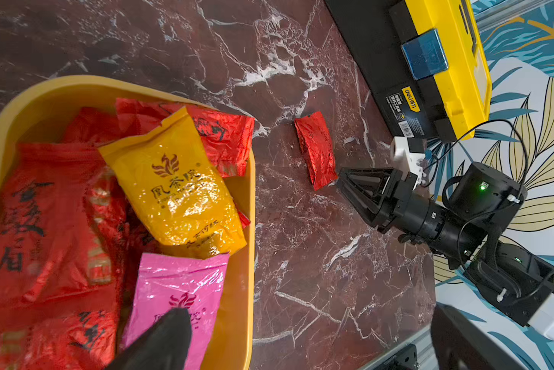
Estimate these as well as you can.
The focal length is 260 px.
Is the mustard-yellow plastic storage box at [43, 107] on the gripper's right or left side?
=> left
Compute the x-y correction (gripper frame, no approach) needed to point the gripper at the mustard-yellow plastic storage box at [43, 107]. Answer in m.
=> left 0.171; up 0.049
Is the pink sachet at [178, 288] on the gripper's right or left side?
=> left
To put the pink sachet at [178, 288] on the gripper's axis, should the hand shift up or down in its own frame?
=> down
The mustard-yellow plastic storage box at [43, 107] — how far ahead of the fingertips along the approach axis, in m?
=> 0.103
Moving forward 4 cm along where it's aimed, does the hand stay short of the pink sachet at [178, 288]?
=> Yes
